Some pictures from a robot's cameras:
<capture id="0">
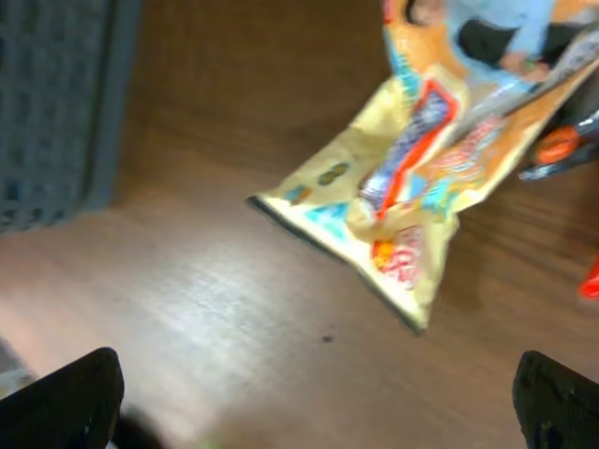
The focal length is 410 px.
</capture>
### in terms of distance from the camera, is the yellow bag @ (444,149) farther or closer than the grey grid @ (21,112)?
closer

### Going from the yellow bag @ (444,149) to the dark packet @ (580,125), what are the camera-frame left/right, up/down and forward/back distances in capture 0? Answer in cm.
right 6.5 cm / up 1.1 cm / back 0.5 cm

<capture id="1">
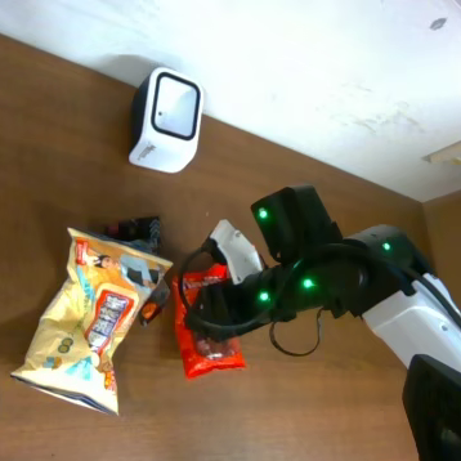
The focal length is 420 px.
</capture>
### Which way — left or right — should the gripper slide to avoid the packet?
right

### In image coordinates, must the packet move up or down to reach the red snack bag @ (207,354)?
down

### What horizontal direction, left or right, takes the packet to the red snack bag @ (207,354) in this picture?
right

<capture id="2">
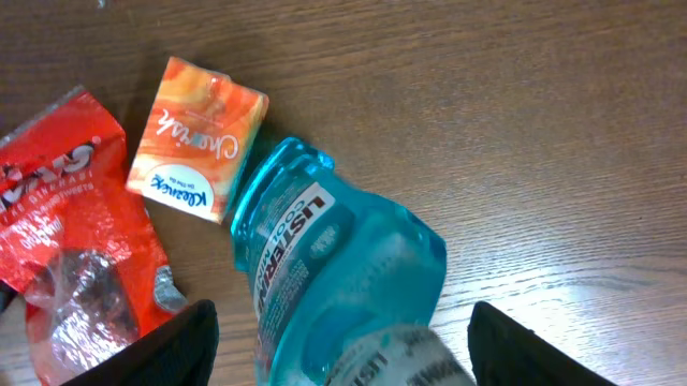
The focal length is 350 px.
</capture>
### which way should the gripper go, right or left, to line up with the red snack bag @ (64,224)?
left

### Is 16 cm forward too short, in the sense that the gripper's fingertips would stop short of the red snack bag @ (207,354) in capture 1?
yes

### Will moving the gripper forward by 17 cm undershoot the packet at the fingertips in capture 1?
yes

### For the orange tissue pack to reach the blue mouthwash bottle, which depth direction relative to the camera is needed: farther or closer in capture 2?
closer

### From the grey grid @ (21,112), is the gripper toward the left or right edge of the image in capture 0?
right

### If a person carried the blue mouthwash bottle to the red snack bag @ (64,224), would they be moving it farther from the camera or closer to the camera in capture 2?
farther

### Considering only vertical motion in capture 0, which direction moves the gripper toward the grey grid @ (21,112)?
up

